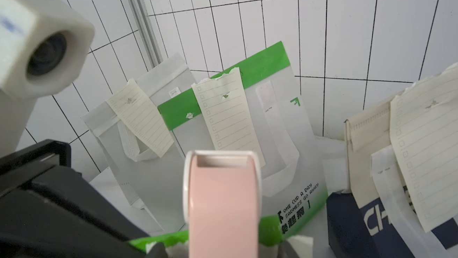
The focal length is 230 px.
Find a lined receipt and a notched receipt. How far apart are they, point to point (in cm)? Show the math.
Lined receipt: pixel (437, 155), depth ≈ 20.5 cm
Notched receipt: pixel (220, 93), depth ≈ 30.5 cm
Gap in the image plane ≈ 20.0 cm
Depth gap = 30.5 - 20.5 = 10.0 cm
Straight-line distance = √(gap in the image plane² + depth gap²) = √(20.0² + 10.0²) = 22.4 cm
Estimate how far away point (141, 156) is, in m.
0.401
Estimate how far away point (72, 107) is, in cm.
60.6
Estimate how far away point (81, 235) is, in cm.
9.1
